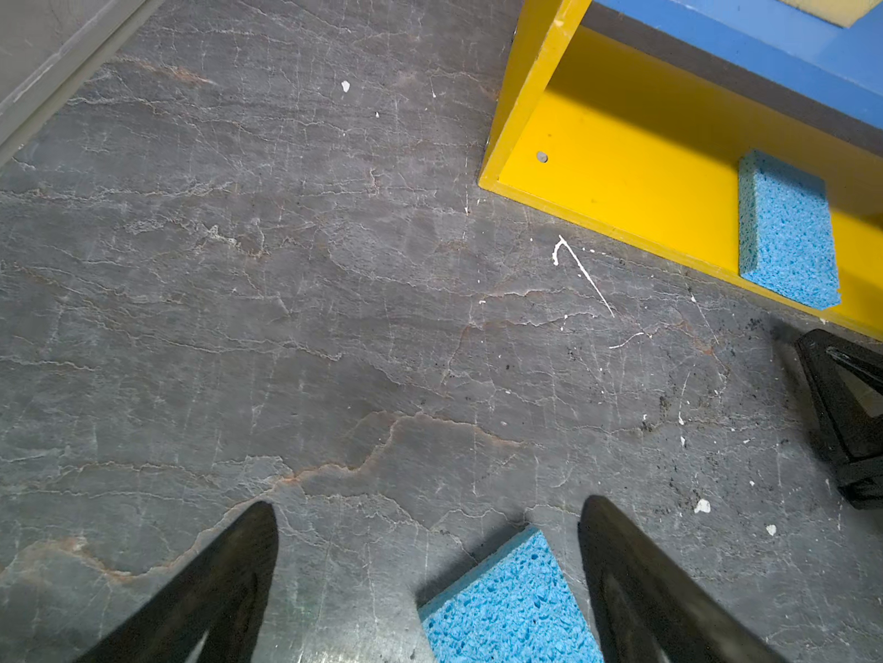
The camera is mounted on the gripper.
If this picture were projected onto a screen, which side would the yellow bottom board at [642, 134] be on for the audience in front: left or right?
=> right
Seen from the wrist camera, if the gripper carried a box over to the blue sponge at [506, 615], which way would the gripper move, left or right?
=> right
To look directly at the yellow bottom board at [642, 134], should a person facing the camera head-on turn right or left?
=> left
